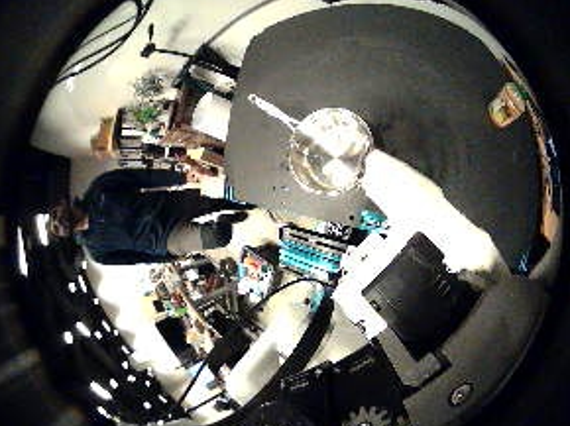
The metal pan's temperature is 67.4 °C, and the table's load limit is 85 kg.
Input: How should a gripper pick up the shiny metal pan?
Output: Grip it firmly by its long handle and keep it level.
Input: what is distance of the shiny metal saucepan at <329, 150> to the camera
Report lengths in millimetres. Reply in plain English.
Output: About 336 millimetres.
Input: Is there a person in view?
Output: Yes, there is.
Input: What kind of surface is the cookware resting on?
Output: A dark grey tabletop
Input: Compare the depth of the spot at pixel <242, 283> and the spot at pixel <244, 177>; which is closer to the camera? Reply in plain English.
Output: The spot at pixel <244, 177>, it seems.
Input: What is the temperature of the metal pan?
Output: 67.4 °C
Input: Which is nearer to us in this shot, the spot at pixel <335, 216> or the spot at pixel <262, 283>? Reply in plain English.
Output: That's the spot at pixel <335, 216>.
